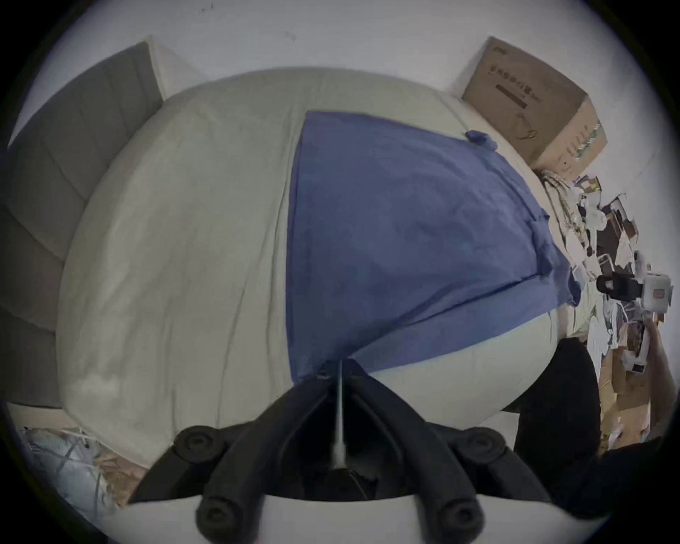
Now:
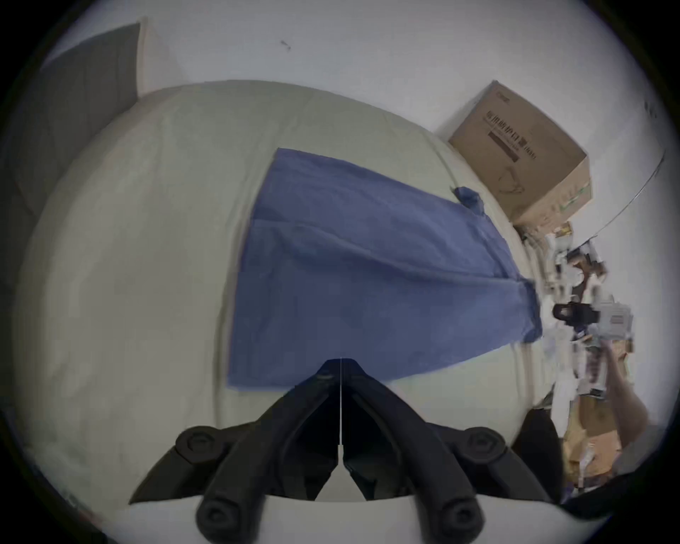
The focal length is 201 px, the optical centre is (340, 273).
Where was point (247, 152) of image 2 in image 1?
[284, 115]
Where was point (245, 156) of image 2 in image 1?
[283, 117]
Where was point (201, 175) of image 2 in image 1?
[252, 132]
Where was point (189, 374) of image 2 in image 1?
[257, 247]
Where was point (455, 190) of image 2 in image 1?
[466, 134]
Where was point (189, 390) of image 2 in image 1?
[256, 259]
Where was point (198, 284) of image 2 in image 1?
[264, 191]
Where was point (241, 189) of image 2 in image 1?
[286, 136]
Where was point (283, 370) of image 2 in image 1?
[332, 237]
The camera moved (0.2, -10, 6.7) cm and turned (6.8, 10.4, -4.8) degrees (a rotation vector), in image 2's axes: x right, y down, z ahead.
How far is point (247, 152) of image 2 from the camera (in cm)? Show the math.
In image 1: (284, 115)
Lens distortion: too large to triangulate
Depth by eye ≈ 26.4 cm
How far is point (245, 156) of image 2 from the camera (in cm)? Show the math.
In image 1: (283, 117)
Lens distortion: too large to triangulate
Depth by eye ≈ 25.8 cm
